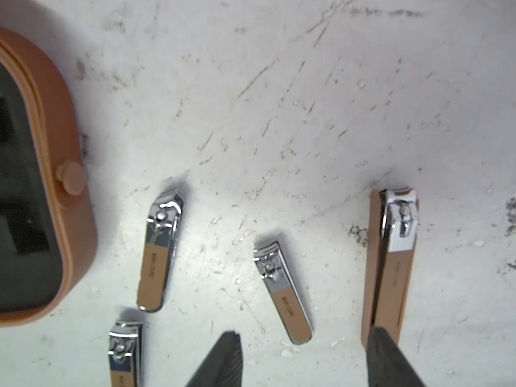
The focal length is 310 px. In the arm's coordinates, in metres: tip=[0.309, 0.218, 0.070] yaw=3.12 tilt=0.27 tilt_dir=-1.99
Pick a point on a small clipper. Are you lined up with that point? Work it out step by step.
Small clipper: at (268, 257)
Spot straight below the gripper: (291, 263)
Error right in the image ≈ -0.011 m
Error up in the image ≈ 0.007 m
Image right, in the arm's axes = (cos(yaw), sin(yaw)) = (cos(3.12), sin(3.12)) = (-1.000, 0.022)
Image up, in the arm's axes = (-sin(yaw), cos(yaw)) = (-0.022, -1.000)
Move = error right × image right + error up × image up = -0.011 × (-1.000, 0.022) + 0.007 × (-0.022, -1.000) = (0.011, -0.007) m
Target = tip + move = (0.309, 0.218) + (0.011, -0.007) = (0.320, 0.211) m
Length of the move = √(0.011² + (-0.007)²) = 0.013 m
Lined up (within 0.02 m)? 0.013 < 0.02, so yes
